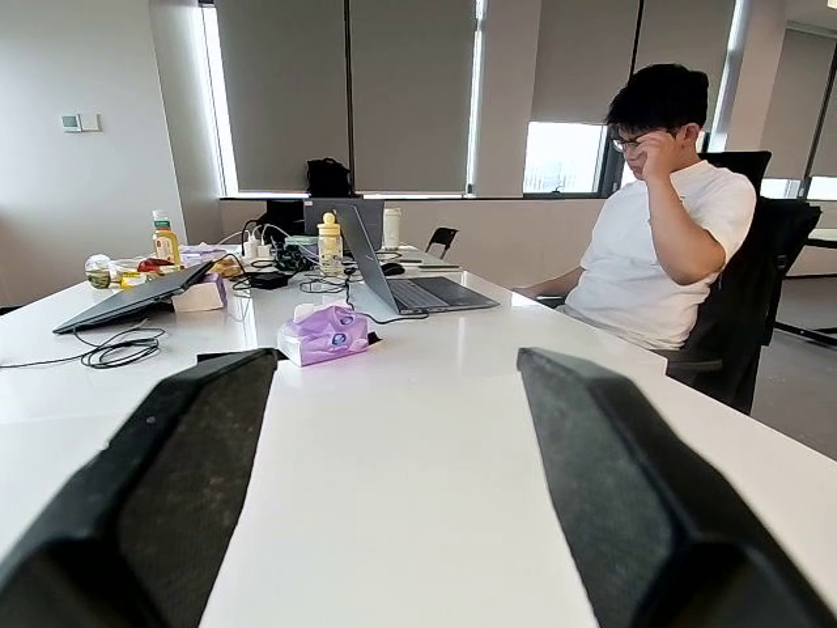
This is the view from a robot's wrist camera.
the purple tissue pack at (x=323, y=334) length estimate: 15 centimetres
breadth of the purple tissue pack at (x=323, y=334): 8 centimetres
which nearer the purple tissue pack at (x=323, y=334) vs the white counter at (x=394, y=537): the white counter
